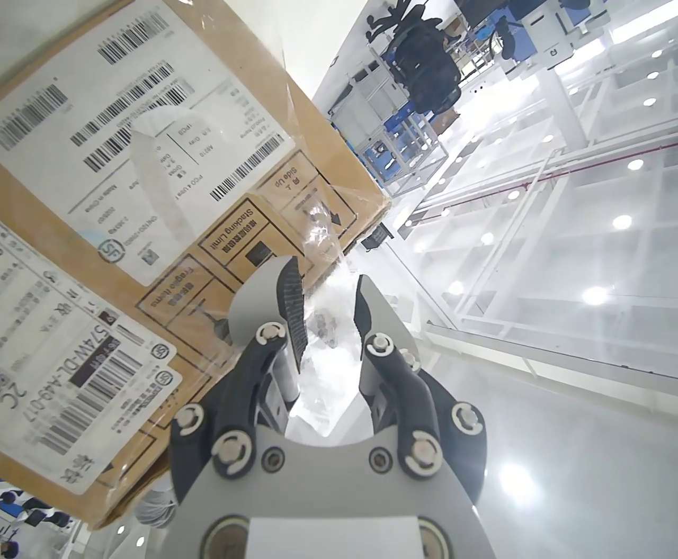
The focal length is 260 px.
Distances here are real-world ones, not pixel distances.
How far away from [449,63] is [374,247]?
3.60 m

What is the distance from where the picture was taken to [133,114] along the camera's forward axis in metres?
0.10

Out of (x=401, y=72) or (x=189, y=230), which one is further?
(x=401, y=72)

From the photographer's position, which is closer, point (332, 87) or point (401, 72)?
point (401, 72)

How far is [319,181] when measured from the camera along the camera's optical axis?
0.13 m

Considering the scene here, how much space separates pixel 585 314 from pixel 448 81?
10.663 ft

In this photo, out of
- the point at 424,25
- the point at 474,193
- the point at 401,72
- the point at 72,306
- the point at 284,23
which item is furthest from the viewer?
the point at 474,193

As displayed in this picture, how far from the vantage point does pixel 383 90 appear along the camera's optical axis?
3.32m

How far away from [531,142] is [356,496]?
6.95 metres

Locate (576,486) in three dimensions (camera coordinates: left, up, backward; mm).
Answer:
(-2779, -2300, -2516)

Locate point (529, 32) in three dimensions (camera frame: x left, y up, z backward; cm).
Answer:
(-213.1, 268.7, -238.3)

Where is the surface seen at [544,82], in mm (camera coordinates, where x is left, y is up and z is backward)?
(-3162, 2967, -3398)

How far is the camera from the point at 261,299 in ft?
0.36

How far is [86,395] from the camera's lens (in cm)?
10.9

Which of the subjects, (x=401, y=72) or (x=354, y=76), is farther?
(x=354, y=76)

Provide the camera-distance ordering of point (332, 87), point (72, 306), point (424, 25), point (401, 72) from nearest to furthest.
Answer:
point (72, 306), point (424, 25), point (401, 72), point (332, 87)

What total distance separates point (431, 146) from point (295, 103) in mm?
5064

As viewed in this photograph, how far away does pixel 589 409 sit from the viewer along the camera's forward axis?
273.8 cm

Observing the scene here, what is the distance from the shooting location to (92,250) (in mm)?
103

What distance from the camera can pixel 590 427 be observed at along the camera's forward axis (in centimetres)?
264.8

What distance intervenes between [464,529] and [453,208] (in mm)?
6811

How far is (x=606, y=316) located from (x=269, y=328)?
4.38m

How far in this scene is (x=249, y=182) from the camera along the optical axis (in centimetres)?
12.0
